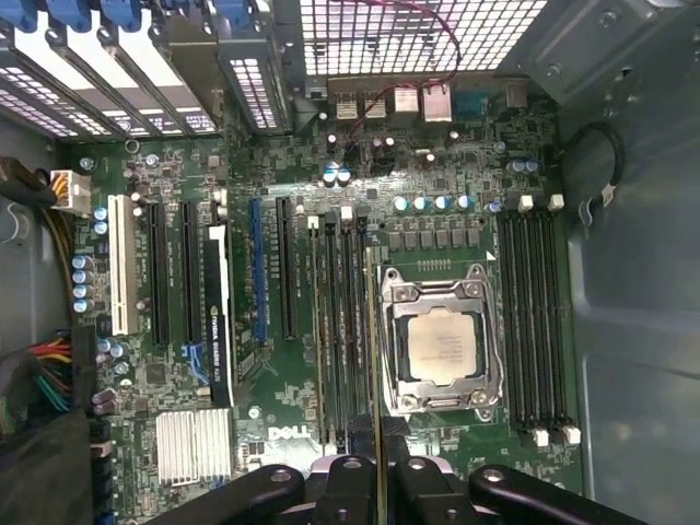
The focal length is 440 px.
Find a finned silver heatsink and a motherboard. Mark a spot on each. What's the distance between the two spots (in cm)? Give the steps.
Finned silver heatsink: pixel (195, 446), depth ≈ 26.5 cm
Motherboard: pixel (438, 186), depth ≈ 28.7 cm
Gap across the image ≈ 22.5 cm
Depth gap = 28.7 − 26.5 = 2.2 cm
Distance = √(gap across the image² + depth gap²) = √(22.5² + 2.2²) = 22.6 cm
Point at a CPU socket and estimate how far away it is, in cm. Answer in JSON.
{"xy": [443, 345], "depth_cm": 27.6}
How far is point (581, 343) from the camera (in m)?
0.28
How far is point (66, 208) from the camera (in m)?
0.26
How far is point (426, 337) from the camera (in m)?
0.28
